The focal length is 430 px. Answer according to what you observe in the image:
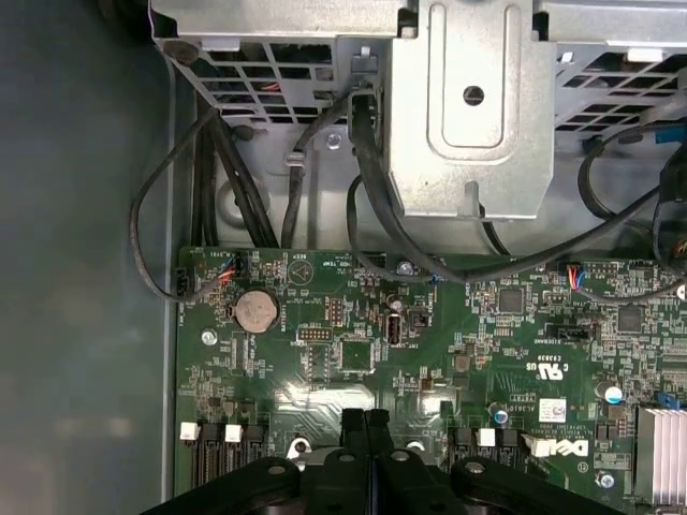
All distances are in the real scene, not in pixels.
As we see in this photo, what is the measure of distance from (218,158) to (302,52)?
100 millimetres

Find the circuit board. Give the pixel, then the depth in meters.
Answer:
(429,355), 0.206 meters

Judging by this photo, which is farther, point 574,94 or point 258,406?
point 258,406

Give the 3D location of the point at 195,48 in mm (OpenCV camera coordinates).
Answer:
(-46, -68, 135)

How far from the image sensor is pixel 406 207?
12.4 centimetres

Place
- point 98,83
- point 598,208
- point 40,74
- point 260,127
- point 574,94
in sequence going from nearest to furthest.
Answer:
point 40,74 → point 98,83 → point 574,94 → point 598,208 → point 260,127

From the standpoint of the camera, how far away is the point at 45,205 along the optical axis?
120mm

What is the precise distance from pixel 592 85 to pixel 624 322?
0.115 m

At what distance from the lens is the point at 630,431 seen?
0.205m

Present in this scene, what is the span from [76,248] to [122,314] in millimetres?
38

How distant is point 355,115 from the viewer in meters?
0.144

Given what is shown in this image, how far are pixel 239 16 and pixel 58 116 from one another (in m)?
0.061

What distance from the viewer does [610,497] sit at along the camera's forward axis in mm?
205

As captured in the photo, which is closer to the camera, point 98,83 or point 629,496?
point 98,83

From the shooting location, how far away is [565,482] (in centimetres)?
20.6

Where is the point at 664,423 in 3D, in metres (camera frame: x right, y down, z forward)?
(0.151, 0.075, 0.196)

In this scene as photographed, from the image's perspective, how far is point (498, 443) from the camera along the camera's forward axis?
192 millimetres

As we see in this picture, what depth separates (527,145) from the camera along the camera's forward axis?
124mm
